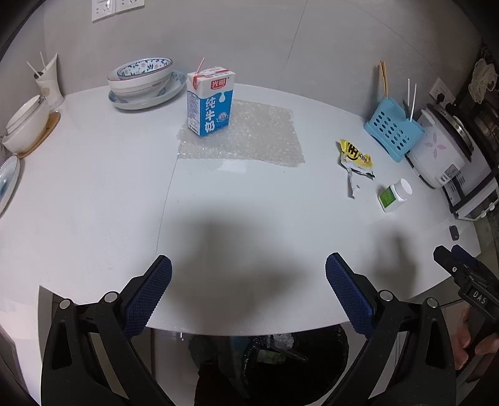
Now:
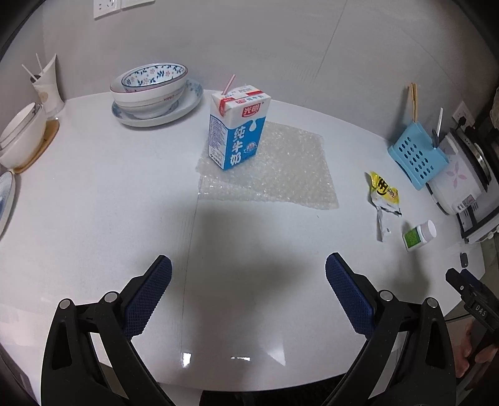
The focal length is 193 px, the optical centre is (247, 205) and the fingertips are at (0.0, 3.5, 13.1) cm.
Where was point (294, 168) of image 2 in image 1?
[264, 135]
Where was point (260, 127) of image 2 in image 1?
[229, 99]
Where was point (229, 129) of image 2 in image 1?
[201, 99]
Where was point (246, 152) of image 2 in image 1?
[218, 121]
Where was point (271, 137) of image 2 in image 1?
[244, 112]
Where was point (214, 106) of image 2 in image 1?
[190, 83]
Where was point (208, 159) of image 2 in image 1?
[187, 129]
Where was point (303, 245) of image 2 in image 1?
[270, 195]
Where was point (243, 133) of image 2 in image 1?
[213, 103]
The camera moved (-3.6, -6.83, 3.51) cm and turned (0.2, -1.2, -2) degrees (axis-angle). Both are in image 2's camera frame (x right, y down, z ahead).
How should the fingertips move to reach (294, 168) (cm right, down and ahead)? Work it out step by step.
Same point in image 1: (264, 135)
Lens distortion: too large to triangulate
Depth ≈ 31.3 cm
Right of the camera ≈ 7.9 cm
Down from the camera ≈ -6.2 cm
Offset = (right, down, depth) - fingertips = (7.9, -6.2, 31.3) - (0.0, 3.5, 13.1) = (7.9, -9.7, 18.2) cm
If I closed now, would that point be between the fingertips? no
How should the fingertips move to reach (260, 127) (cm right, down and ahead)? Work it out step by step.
Same point in image 1: (229, 99)
Lens distortion: too large to triangulate
Depth ≈ 25.6 cm
Right of the camera ≈ 1.9 cm
Down from the camera ≈ -10.9 cm
Offset = (right, down, depth) - fingertips = (1.9, -10.9, 25.6) - (0.0, 3.5, 13.1) = (1.9, -14.4, 12.5) cm
If I closed now, would that point be between the fingertips? no
